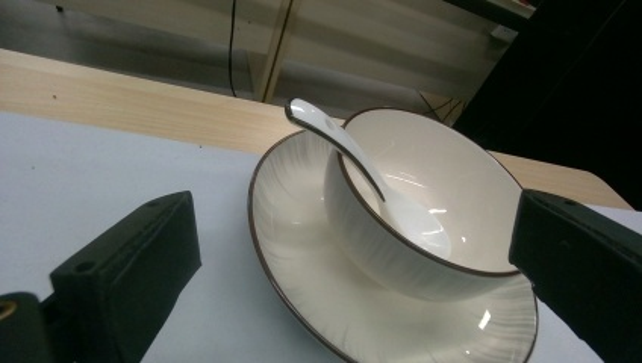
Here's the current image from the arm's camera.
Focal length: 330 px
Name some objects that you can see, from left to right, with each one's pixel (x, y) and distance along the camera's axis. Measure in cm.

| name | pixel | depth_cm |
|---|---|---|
| white plate | [359, 319] | 17.3 |
| white bowl | [473, 197] | 19.9 |

